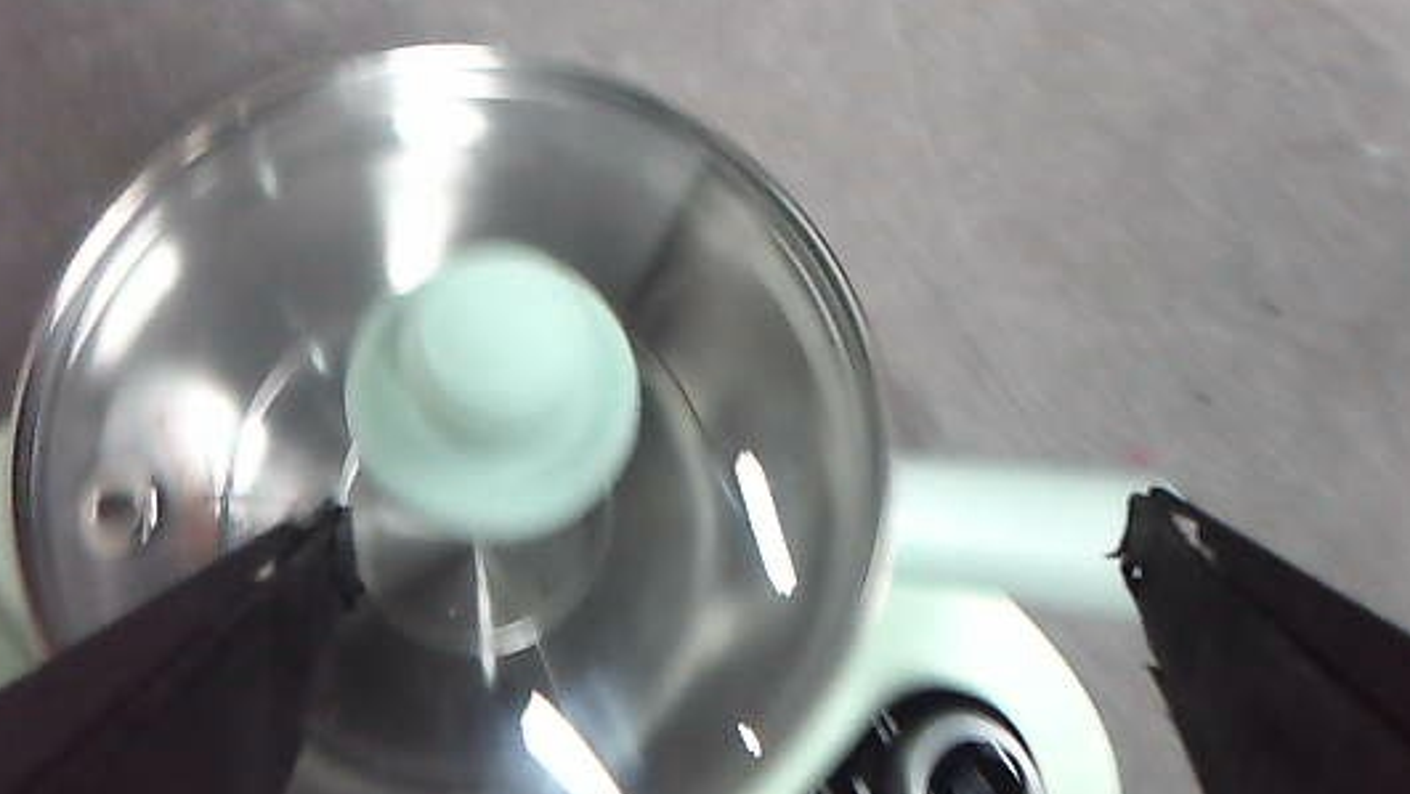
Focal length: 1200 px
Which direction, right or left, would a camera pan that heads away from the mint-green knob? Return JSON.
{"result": "right"}
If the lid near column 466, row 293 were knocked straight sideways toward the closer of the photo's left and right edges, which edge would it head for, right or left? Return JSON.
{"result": "left"}
